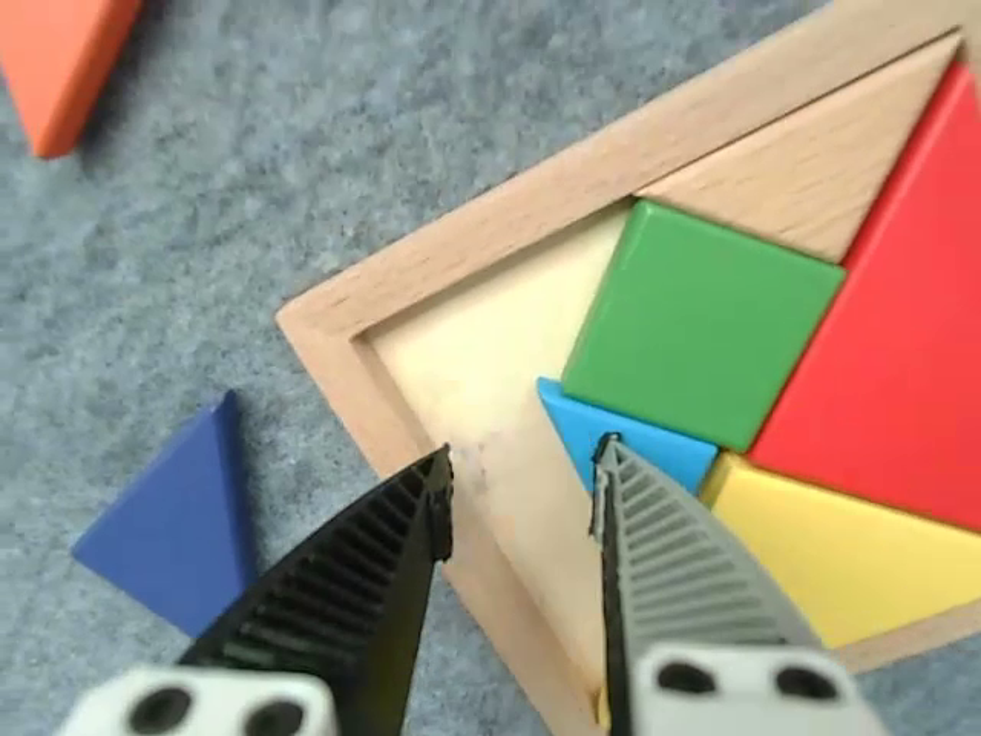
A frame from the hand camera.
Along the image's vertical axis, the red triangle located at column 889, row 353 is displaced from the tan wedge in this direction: down.
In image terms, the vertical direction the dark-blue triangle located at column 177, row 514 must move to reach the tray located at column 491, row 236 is up.
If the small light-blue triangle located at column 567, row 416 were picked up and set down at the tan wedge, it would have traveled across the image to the right.
